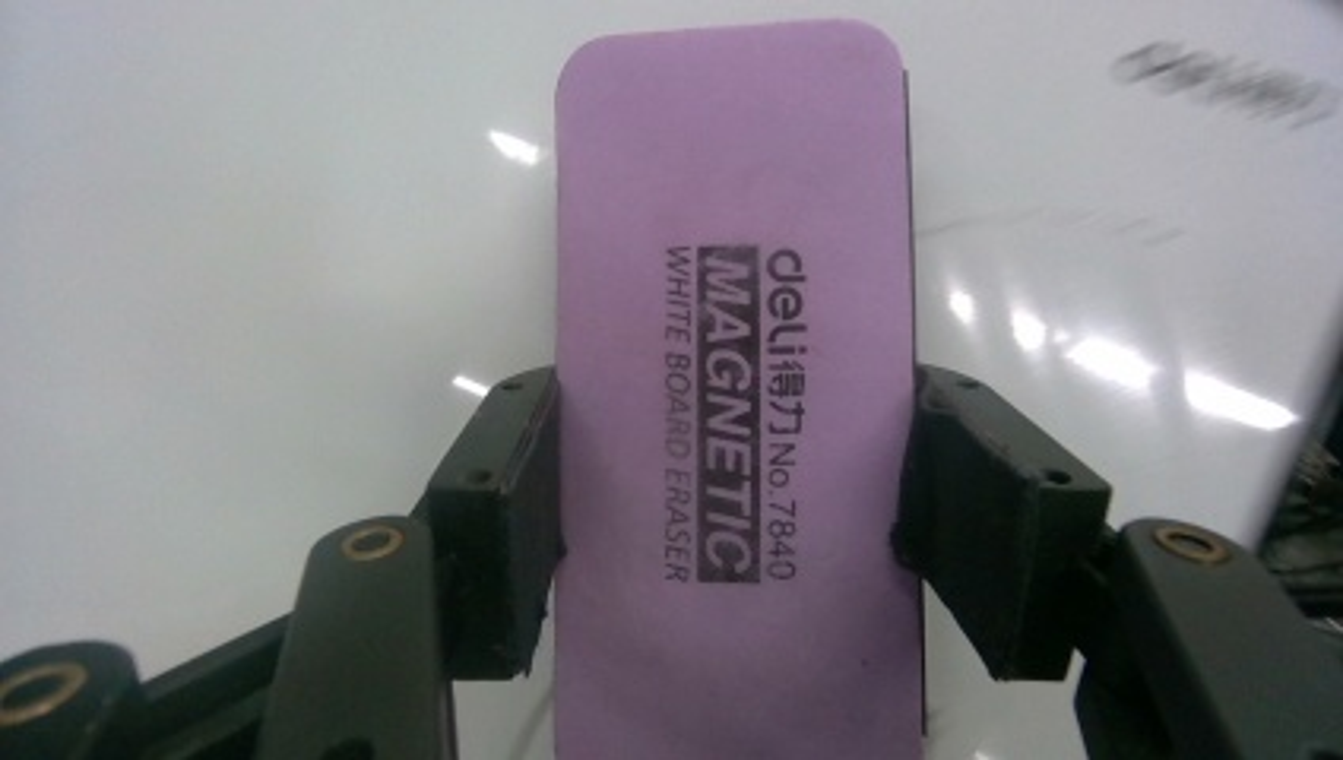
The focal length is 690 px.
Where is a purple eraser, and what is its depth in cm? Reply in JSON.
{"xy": [739, 593], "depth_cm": 9.5}
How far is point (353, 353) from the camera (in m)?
0.167
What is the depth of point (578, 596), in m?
0.097
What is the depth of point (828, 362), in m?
0.092
